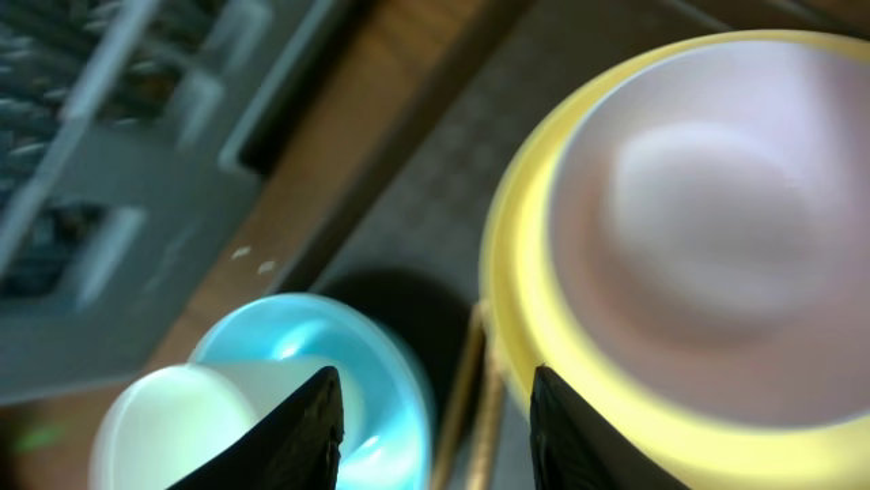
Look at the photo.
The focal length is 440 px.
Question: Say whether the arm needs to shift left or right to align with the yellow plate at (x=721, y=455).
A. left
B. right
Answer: B. right

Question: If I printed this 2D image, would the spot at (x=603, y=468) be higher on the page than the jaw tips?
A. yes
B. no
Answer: B. no

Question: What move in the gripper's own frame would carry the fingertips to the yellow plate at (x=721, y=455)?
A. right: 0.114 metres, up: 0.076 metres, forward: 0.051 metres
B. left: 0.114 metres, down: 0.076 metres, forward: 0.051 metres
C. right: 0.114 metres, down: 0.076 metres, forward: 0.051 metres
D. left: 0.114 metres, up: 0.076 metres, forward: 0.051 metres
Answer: C. right: 0.114 metres, down: 0.076 metres, forward: 0.051 metres

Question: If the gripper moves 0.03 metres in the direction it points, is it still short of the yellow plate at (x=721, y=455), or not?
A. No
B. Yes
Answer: B. Yes

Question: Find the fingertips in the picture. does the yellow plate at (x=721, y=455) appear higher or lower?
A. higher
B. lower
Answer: B. lower

